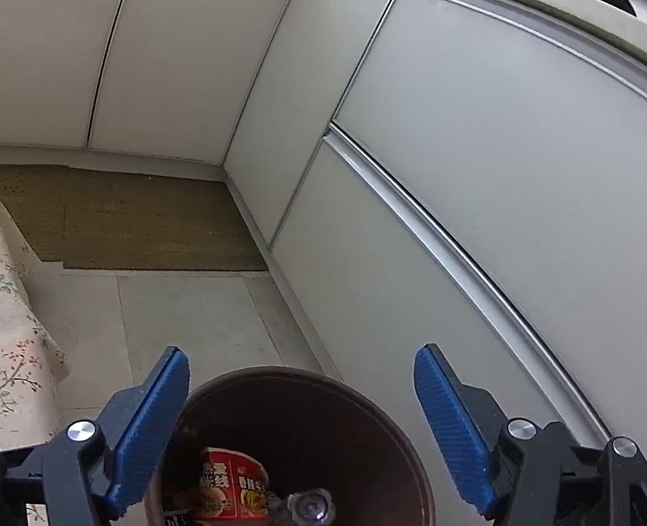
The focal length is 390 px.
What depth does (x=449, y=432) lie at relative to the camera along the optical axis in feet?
0.283

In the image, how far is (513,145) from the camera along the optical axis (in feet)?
1.364

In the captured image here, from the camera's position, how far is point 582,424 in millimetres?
333

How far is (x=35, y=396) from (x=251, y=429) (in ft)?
0.771

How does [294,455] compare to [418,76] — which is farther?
[418,76]

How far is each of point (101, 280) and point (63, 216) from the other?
8.81 inches

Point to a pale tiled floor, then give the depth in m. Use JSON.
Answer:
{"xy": [196, 317], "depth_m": 0.738}

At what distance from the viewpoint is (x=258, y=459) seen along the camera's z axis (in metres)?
0.462

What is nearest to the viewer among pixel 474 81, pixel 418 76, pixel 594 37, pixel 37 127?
pixel 594 37

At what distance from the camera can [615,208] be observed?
31.7cm

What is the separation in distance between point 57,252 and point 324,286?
56.1 cm

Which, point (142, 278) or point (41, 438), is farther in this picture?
point (142, 278)

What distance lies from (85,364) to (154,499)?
428mm

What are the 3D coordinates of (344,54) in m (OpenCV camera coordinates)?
(0.045, -0.394, 0.661)

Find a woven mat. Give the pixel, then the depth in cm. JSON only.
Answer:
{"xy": [133, 222], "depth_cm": 85.5}

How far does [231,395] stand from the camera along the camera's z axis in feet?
1.109

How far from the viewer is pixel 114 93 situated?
781 millimetres

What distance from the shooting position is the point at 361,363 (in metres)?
0.623

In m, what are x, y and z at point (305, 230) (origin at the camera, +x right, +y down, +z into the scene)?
(-0.036, -0.063, 0.757)
